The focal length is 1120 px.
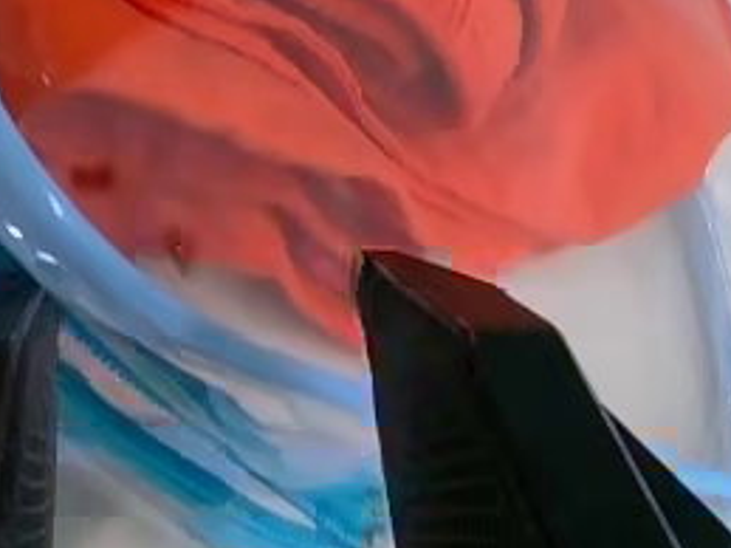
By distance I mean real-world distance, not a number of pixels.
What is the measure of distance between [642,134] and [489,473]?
0.131 meters

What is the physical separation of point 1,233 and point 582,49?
0.113 meters

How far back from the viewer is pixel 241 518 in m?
0.120

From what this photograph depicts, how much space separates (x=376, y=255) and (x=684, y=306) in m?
0.132

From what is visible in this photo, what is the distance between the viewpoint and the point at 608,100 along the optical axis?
0.610 ft

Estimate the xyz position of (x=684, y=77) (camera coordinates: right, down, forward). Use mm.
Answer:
(53, -34, 200)

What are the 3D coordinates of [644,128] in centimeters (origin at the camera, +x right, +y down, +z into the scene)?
(4.5, -2.4, 19.3)

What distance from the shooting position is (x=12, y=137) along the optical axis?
0.088 meters

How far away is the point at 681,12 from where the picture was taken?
0.204 meters

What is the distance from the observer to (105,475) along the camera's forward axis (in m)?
0.113

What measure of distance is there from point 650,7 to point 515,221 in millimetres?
58

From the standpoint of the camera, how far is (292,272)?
13.3 centimetres

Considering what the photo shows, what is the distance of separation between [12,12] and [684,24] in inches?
5.45

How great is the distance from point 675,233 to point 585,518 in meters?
0.165

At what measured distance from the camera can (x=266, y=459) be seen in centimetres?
12.0

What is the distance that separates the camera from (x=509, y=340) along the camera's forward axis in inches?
3.15

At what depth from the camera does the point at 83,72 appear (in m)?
0.105

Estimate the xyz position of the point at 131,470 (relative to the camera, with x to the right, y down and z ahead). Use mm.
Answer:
(-24, 20, 111)
